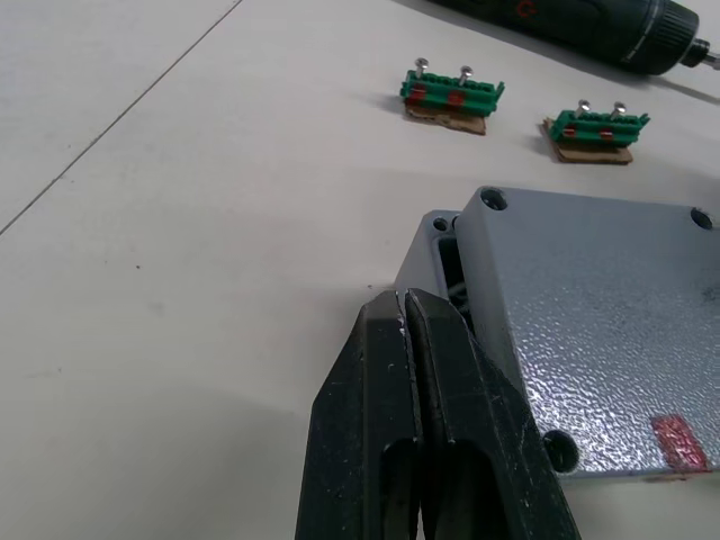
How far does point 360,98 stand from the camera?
22.0cm

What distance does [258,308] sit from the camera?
0.15m

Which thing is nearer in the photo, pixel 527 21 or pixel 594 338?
pixel 594 338

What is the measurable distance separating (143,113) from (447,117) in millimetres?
139

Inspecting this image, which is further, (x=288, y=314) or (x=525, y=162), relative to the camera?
(x=525, y=162)

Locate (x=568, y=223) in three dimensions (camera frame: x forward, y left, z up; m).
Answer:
(0.112, -0.053, 0.012)

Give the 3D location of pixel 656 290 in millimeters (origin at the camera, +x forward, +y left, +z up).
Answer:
(106, -72, -5)

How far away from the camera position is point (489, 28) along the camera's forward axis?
275 mm

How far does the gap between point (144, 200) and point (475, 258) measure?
0.13m

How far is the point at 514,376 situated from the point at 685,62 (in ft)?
0.91

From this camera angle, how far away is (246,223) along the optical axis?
0.17 m

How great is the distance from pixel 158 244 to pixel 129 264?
0.01 meters

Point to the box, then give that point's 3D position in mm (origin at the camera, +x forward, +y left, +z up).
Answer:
(432, 250), at (117, -19, 5)

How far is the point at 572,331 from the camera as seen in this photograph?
0.10 m

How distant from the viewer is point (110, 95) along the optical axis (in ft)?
0.64

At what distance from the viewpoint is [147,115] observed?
19.1 cm

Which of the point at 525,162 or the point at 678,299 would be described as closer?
the point at 678,299

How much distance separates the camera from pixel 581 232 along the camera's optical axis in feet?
0.37
